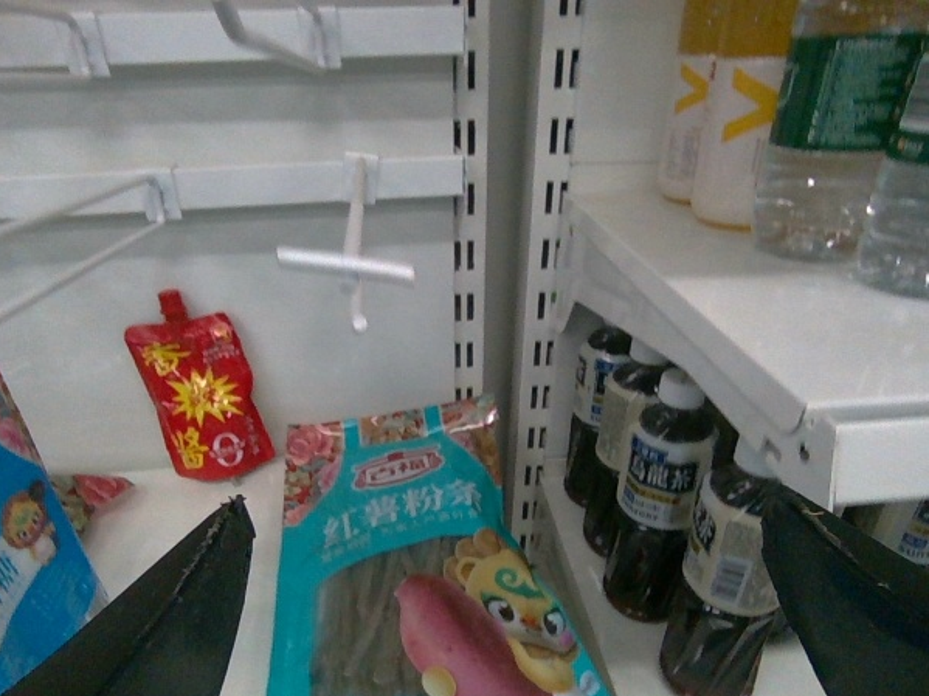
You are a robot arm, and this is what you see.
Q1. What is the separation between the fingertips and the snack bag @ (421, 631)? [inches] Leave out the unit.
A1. 11.6

